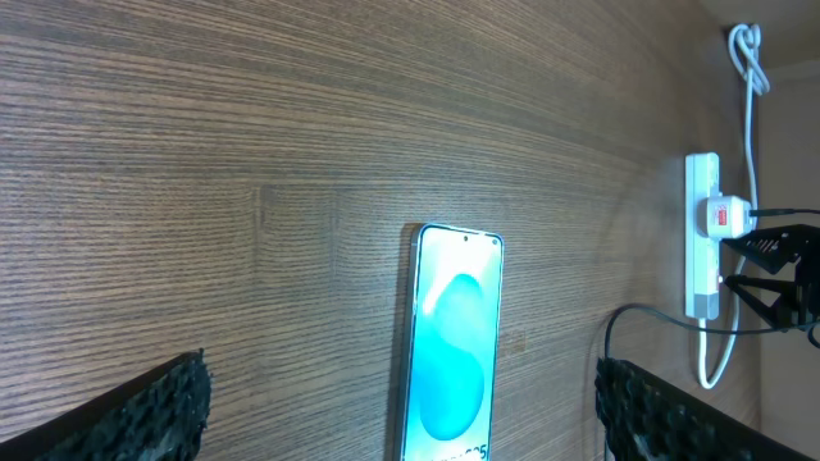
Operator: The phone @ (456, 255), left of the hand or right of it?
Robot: Right
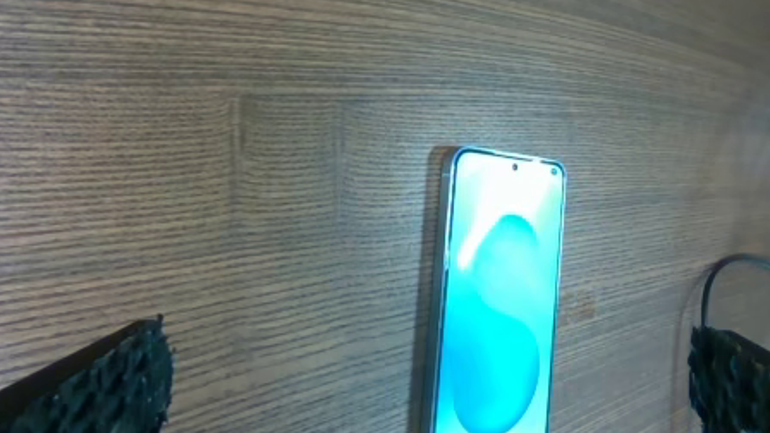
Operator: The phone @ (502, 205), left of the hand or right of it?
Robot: Right
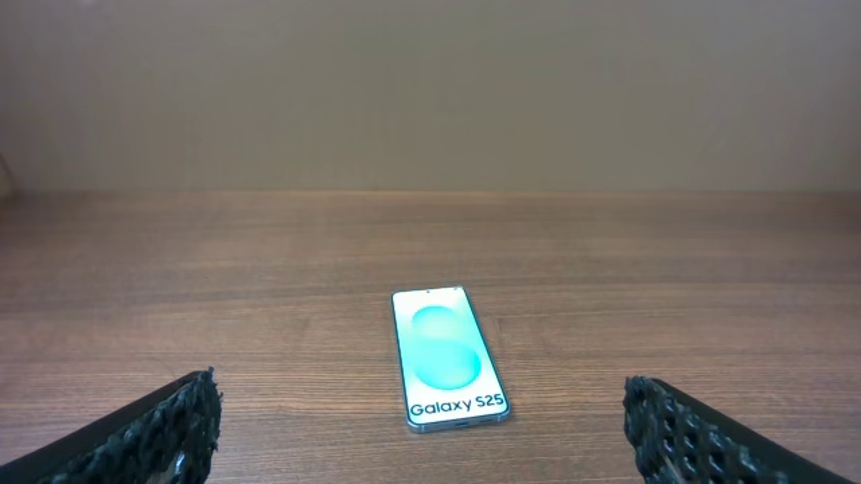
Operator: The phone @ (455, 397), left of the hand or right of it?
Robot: Right
